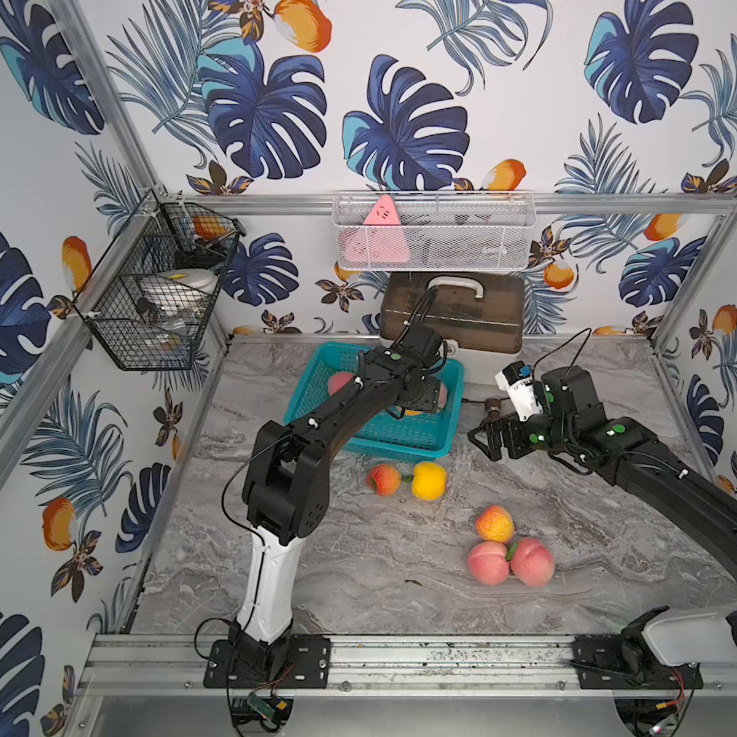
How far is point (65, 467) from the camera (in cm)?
71.7
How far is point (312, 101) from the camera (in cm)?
81.9
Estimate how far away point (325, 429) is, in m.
0.568
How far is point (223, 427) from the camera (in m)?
1.062
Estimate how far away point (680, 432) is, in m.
1.083
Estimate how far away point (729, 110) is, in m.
0.832
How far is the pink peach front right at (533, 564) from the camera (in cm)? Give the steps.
Opposite edges: (516, 548), (550, 581)
Actual span ≈ 7.9 cm
Span in the image = sqrt((550 - 516)^2 + (581 - 548)^2) = 47 px
Focal length ≈ 460 px
Distance from the camera = focal length * actual span / span in the image = 460 * 7.9 / 47 = 77.3 cm
